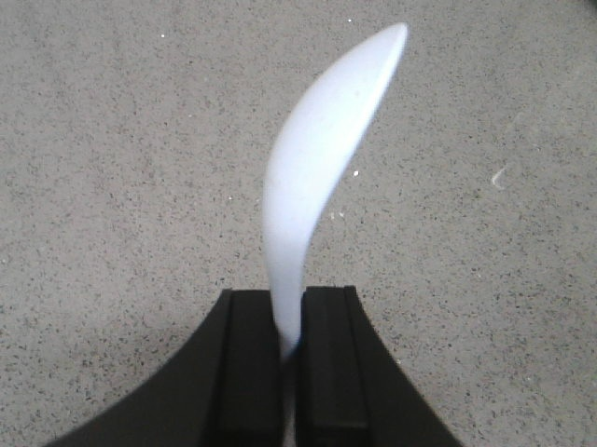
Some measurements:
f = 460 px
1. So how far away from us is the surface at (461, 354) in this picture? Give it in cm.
34.4 cm
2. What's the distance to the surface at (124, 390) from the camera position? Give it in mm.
315 mm
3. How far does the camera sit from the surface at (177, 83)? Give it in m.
0.457 m
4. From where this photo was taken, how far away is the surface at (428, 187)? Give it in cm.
41.6 cm
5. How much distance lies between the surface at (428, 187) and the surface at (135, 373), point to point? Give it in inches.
11.2 in
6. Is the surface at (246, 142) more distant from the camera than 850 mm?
nope
